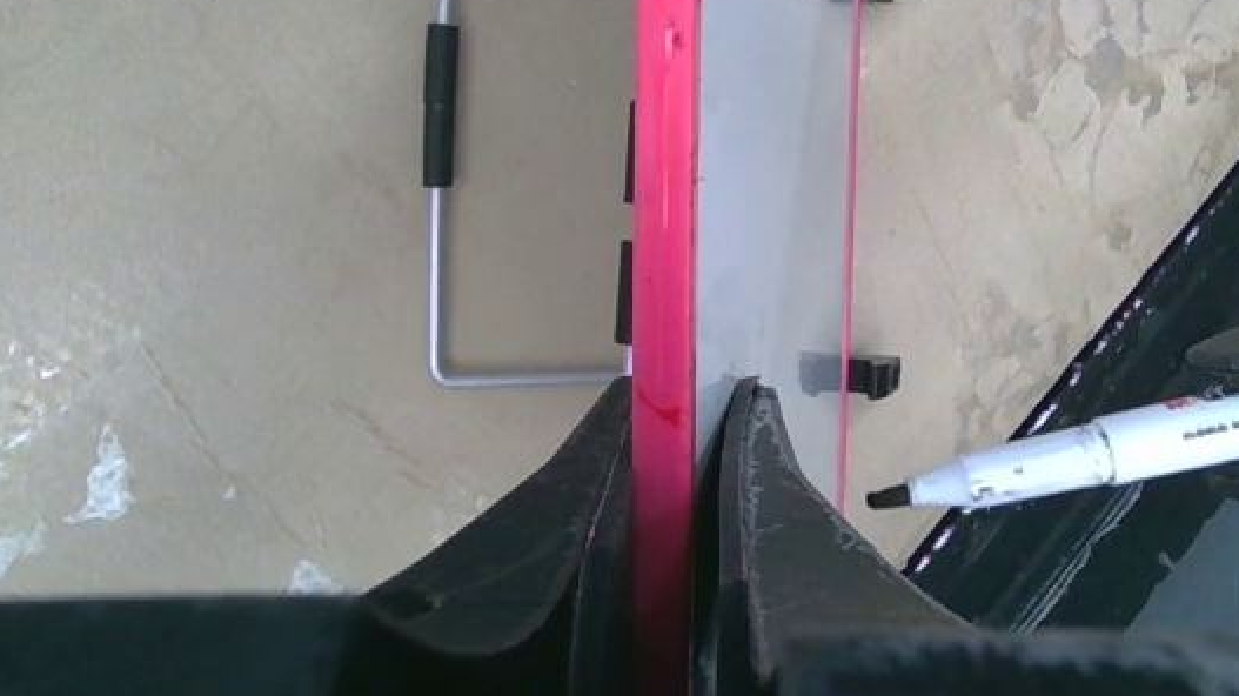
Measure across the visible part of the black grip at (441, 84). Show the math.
True size ≈ 5.2 cm
Edge pixels: (439, 187), (443, 25)
Apparent size = √((443 − 439)² + (187 − 25)²) = 162 px
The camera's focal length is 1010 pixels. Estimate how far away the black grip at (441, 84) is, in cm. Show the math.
Distance = focal length × true size / apparent size = 1010 × 5.2 / 162 = 32.4 cm
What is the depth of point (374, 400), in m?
0.332
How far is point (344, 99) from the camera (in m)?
0.320
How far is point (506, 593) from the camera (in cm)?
7.6
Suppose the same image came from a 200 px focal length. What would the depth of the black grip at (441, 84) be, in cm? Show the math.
Distance = focal length × true size / apparent size = 200 × 5.2 / 162 = 6.4 cm
